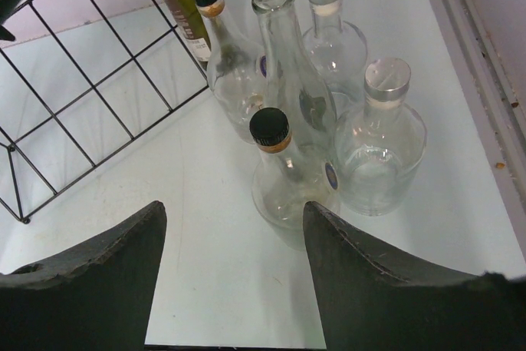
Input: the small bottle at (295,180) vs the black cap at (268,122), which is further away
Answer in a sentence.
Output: My answer is the small bottle.
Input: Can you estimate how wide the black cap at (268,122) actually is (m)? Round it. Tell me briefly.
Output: Best guess: 0.03 m.
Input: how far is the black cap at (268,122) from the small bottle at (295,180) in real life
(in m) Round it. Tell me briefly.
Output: Somewhere around 0.07 m.
